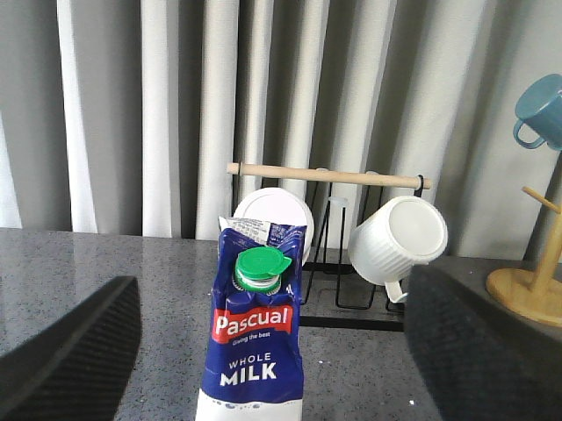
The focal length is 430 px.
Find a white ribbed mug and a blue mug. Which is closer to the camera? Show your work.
White ribbed mug: at (402, 236), depth: about 45.3 cm
Blue mug: at (539, 105), depth: about 52.0 cm
Comparison: 45.3 < 52.0
Closer to the camera: white ribbed mug
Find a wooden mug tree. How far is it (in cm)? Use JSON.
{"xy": [531, 294], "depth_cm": 61.4}
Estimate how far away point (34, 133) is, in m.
0.633
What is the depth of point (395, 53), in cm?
62.7
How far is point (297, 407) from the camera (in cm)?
27.9
